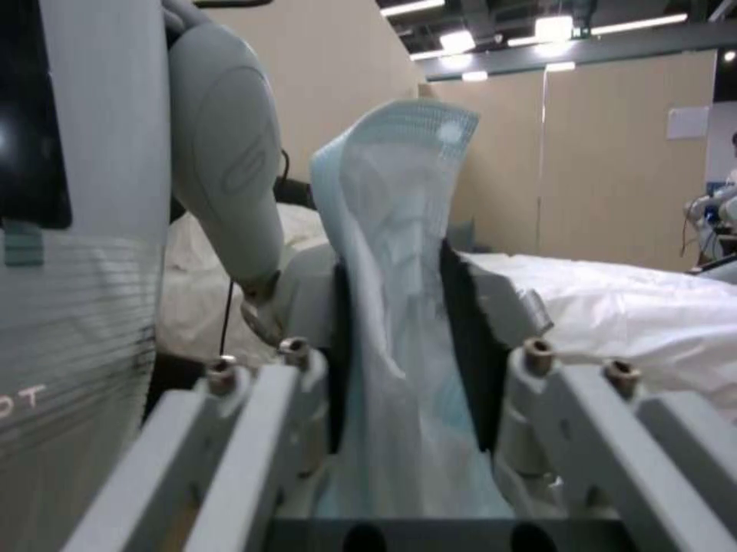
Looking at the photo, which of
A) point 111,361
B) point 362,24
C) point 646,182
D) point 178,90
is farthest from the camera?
point 646,182

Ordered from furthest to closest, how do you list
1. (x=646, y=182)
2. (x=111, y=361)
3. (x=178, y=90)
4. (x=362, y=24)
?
(x=646, y=182), (x=362, y=24), (x=178, y=90), (x=111, y=361)

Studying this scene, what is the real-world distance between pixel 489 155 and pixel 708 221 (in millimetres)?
1742

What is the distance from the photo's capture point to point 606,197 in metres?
3.35

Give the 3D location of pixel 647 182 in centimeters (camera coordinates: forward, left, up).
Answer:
(325.2, -243.4, 61.9)

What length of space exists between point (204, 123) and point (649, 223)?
12.846 ft

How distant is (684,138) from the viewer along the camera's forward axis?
318.7 centimetres

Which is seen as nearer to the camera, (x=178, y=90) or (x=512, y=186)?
(x=178, y=90)

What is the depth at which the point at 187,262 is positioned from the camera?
110.1cm

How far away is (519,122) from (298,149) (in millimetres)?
2480

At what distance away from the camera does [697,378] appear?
2.119 ft

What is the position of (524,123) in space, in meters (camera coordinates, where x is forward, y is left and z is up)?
(3.603, -1.504, 1.111)

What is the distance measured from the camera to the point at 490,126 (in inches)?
145.70

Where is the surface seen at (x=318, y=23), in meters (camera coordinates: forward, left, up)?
(2.224, 0.295, 1.135)

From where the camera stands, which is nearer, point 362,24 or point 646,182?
point 362,24

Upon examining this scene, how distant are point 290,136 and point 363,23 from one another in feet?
3.80

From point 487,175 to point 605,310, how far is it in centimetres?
318.9

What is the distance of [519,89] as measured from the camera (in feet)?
11.92

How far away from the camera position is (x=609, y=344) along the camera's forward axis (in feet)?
2.16

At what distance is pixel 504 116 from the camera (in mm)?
3663

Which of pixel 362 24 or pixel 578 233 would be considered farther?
pixel 578 233

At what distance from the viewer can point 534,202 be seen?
354.7 centimetres

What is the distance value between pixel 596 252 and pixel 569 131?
0.88 meters
